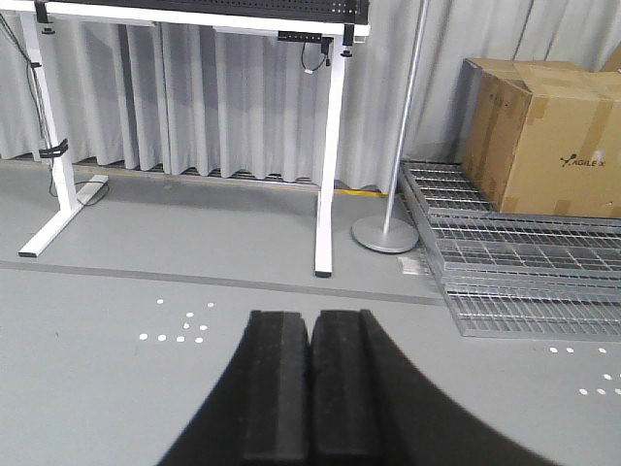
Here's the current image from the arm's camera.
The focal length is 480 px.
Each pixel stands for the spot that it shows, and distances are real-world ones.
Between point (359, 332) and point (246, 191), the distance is 2.22 m.
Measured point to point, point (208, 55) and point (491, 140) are 1.25 m apart.
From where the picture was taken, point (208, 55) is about 2.12 m away.
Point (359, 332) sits 0.12 m from the camera.
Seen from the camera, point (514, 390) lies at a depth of 1.31 m.
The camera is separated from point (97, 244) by 1.82 m.
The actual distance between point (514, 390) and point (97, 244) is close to 1.49 m.
